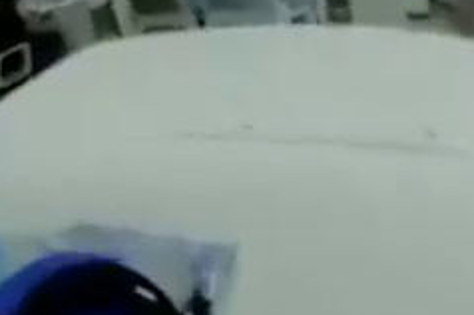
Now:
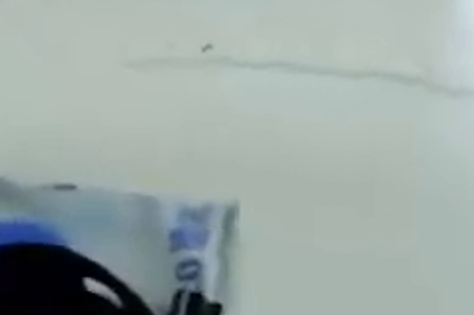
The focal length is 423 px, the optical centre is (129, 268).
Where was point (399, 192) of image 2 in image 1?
[372, 237]
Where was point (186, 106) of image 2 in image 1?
[224, 175]
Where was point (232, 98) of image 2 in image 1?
[260, 168]
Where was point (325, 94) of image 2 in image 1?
[334, 163]
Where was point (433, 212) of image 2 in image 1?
[397, 251]
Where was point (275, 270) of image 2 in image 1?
[265, 289]
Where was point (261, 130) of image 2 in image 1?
[276, 194]
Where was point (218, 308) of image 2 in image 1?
[209, 303]
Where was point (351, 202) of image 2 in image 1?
[331, 245]
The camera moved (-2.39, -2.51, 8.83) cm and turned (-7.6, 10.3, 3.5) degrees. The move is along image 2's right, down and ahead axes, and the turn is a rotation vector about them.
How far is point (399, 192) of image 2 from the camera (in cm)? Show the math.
In image 1: (372, 237)
Lens distortion: too large to triangulate
Estimated depth ≈ 18.4 cm
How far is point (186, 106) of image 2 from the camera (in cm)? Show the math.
In image 1: (224, 175)
Lens distortion: too large to triangulate
Estimated depth ≈ 25.7 cm
